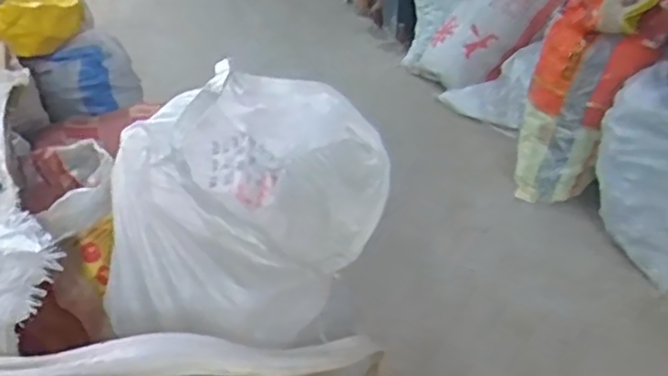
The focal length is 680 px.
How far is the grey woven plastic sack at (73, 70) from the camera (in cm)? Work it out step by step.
Edges: (40, 98), (130, 59)
Physical size ≈ 23.0 cm
Size in the image = √((130 − 40)² + (98 − 59)²) = 98 px
Distance = focal length × physical size ÷ size in the image = 680 × 23.0 ÷ 98 = 159.6 cm
